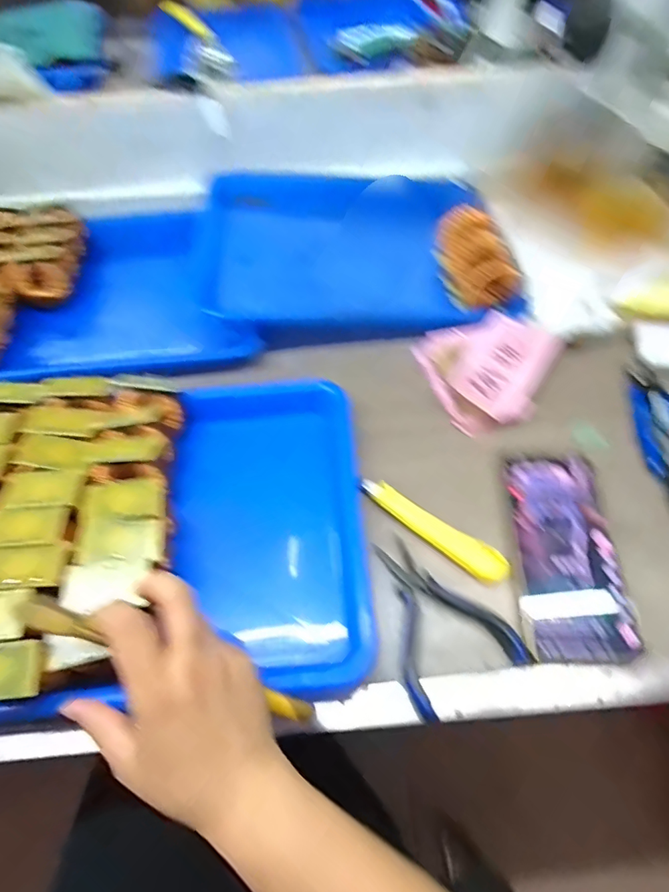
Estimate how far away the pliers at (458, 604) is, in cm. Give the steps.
Edge pixels: (374, 545), (533, 664)
Actual span parallel to the image plane ≈ 14.1 cm
Span in pixels = √((533 - 374)² + (664 - 545)²) = 199 px
Focal length ≈ 480 px
Depth = focal length × actual span / span in pixels = 480 × 14.1 / 199 = 34.0 cm
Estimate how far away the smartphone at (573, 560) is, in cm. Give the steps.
Edge pixels: (533, 456), (593, 664)
Actual span parallel to the image plane ≈ 16.2 cm
Span in pixels = √((593 - 533)² + (664 - 456)²) = 216 px
Depth = focal length × actual span / span in pixels = 480 × 16.2 / 216 = 36.0 cm
